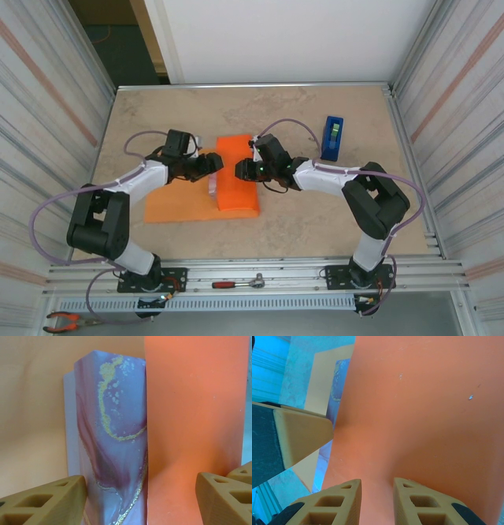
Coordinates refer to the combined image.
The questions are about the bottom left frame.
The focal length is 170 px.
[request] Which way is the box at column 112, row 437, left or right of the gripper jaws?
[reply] Left
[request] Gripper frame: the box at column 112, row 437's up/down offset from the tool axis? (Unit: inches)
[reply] Up: 1.0 inches
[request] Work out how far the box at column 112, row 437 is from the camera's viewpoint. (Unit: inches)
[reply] About 3.3 inches
